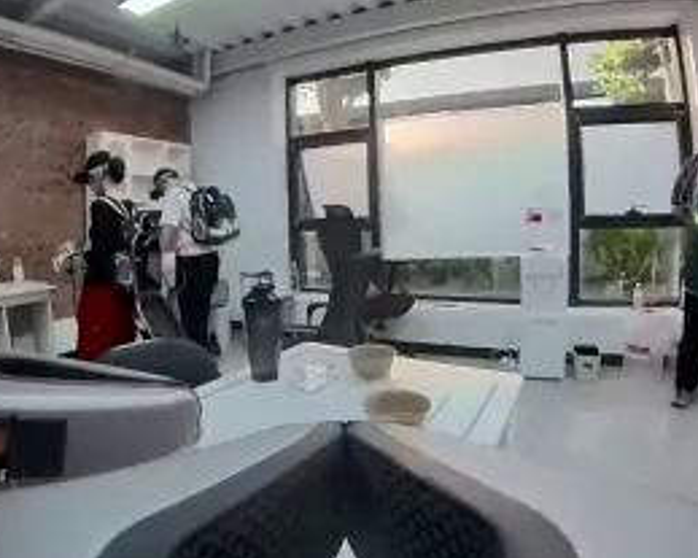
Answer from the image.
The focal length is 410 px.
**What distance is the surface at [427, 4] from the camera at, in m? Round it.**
In camera coordinates, the surface at [427, 4] has a depth of 2.80 metres.

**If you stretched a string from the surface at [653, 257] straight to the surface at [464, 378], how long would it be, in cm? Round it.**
The distance of the surface at [653, 257] from the surface at [464, 378] is about 278 centimetres.

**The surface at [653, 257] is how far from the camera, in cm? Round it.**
Along the camera's viewing axis, the surface at [653, 257] is 271 centimetres out.

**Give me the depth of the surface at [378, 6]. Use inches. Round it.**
The camera is separated from the surface at [378, 6] by 117 inches.

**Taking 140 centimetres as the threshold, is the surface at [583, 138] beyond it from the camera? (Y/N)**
Y.

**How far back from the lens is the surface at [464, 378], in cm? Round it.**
The z-distance from the camera to the surface at [464, 378] is 89 centimetres.

